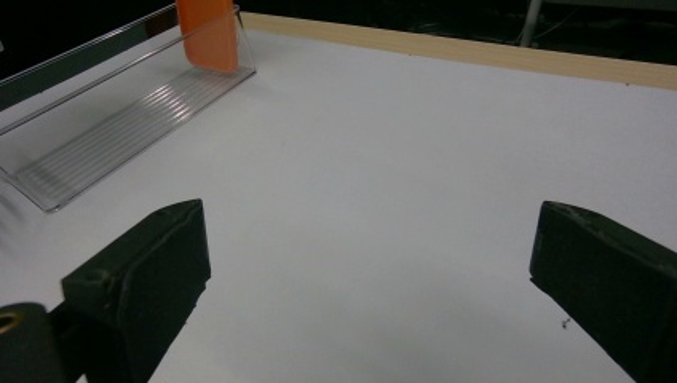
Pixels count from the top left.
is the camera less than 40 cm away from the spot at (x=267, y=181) Yes
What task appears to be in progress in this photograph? An open gripper is positioned over a mostly empty white surface, but no specific task is evident.
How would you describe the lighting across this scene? Dim and somewhat uneven
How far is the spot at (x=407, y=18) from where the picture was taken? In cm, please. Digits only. 179
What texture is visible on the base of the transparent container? Parallel raised ridges
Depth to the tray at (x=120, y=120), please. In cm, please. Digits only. 37
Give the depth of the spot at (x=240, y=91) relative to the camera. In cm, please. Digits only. 38
